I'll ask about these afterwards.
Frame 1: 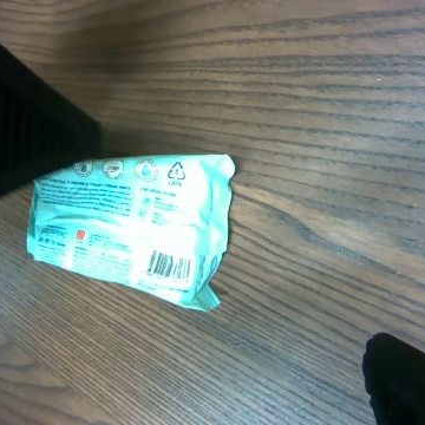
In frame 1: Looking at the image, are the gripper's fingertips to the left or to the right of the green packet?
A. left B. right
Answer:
B.
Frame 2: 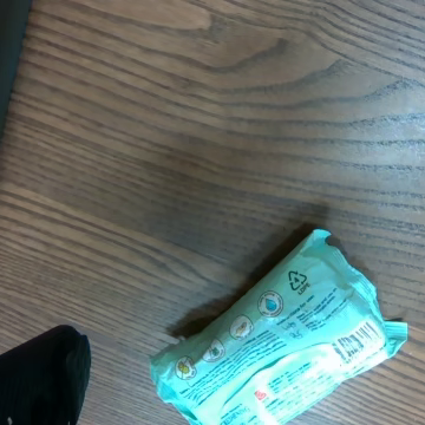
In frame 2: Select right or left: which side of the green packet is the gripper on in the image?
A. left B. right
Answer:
A.
